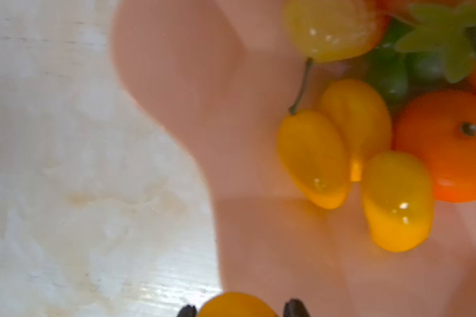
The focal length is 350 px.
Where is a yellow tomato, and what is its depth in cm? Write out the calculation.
Location: (354, 106)
Edge pixels: (341, 133), (388, 111)
Size in pixels = sqrt((388 - 341)^2 + (133 - 111)^2) = 52 px
True size ≈ 2.1 cm
Depth = focal length * true size / size in pixels = 350 * 2.1 / 52 = 14.1 cm
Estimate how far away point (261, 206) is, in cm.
13.8
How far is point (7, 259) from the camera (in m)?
0.214
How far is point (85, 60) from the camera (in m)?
0.193
